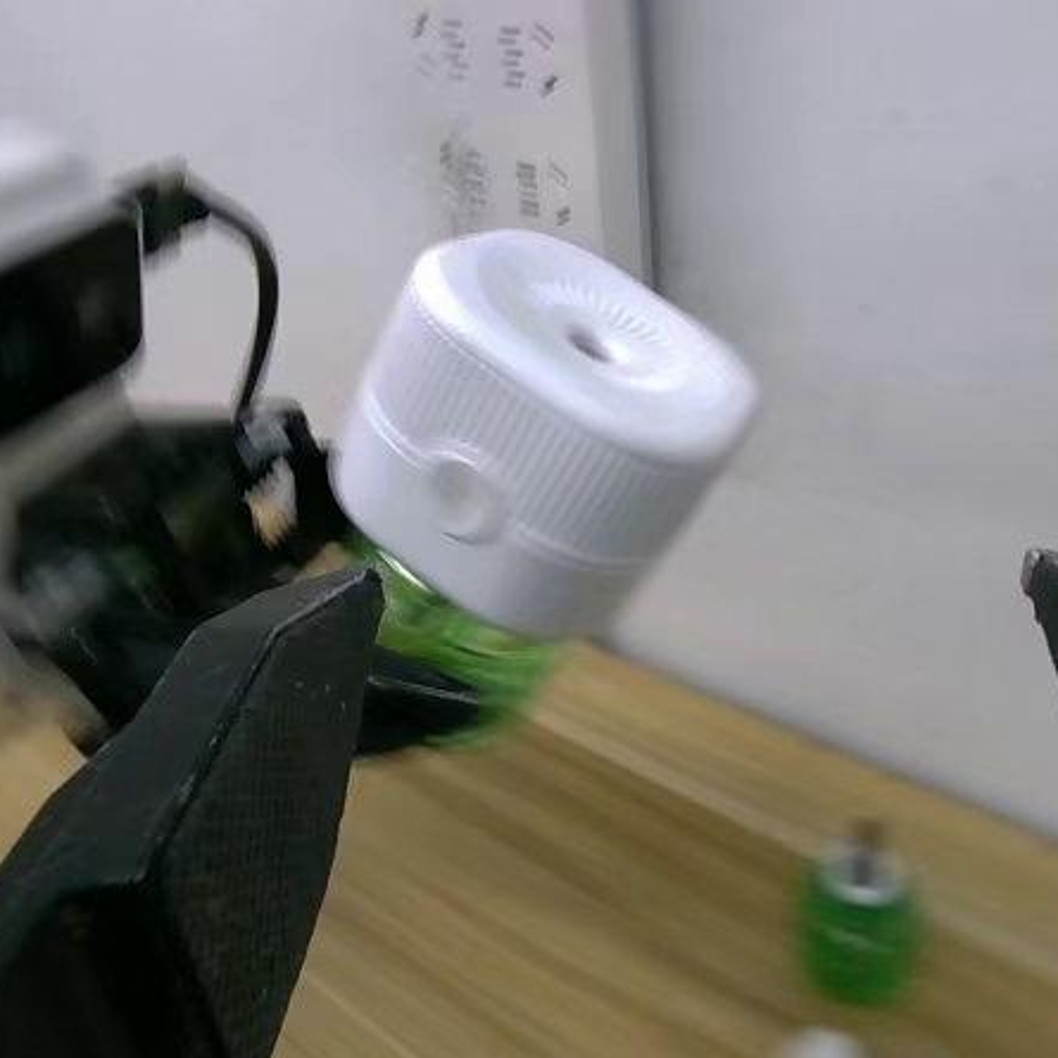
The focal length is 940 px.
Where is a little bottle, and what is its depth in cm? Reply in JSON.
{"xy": [859, 923], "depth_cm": 30.5}
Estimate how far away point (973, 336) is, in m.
0.277
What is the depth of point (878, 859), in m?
0.314
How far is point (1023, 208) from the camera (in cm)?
25.1
